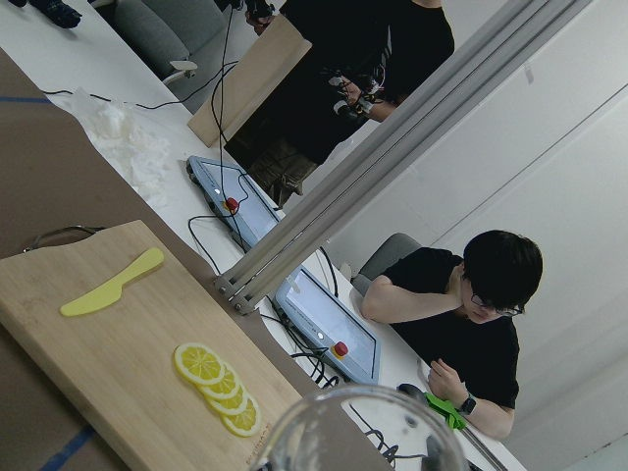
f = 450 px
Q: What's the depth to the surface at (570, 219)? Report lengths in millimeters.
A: 2315
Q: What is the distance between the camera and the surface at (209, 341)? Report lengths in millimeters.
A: 542
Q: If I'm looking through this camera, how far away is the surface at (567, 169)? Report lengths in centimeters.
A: 225.7
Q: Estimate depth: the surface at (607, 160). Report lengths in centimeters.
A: 220.6
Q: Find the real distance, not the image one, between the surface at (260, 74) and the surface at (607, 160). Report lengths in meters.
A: 1.868
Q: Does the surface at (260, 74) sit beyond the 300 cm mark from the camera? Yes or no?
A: no
